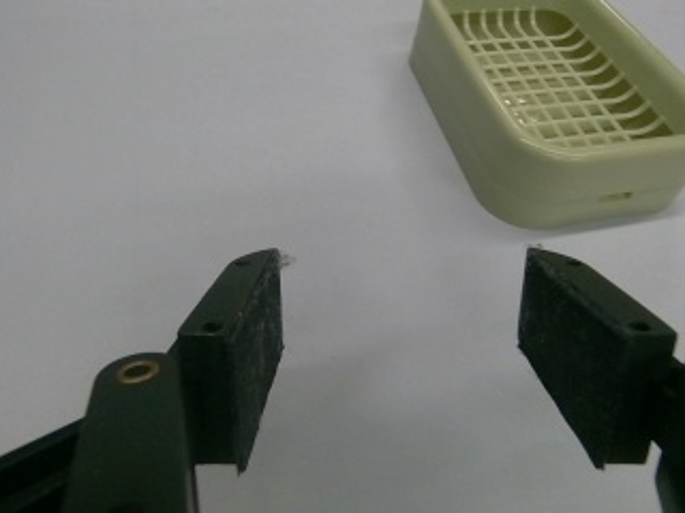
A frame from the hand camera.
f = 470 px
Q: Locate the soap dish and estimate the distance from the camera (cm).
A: (557, 101), 18.6 cm
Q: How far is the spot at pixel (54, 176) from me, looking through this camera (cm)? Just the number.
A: 16.9
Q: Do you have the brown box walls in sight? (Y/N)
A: N
